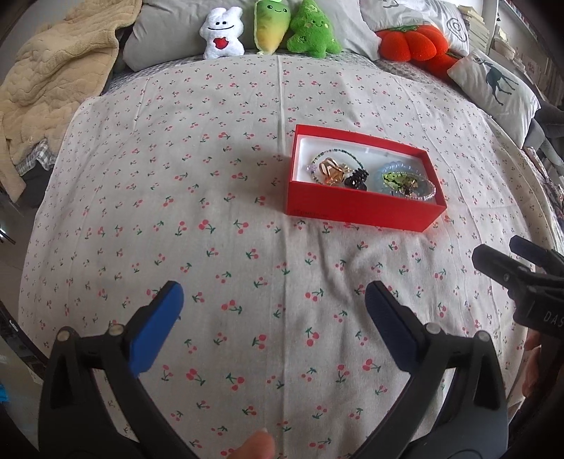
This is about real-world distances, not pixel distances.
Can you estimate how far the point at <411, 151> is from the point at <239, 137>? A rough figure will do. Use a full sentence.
The distance separating the point at <239, 137> and the point at <411, 151> is roughly 237 mm.

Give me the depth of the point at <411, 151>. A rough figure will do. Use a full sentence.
Along the camera's viewing axis, the point at <411, 151> is 229 mm out.

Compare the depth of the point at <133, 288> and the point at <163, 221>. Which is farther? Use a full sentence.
Of the pair the point at <133, 288> and the point at <163, 221>, the one farther out is the point at <163, 221>.

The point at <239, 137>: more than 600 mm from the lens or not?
Nope.

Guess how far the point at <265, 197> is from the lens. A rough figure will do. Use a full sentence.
The distance between the lens and the point at <265, 197> is 248 mm.

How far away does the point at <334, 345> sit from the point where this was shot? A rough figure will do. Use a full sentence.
The point at <334, 345> appears at a camera distance of 166 mm.

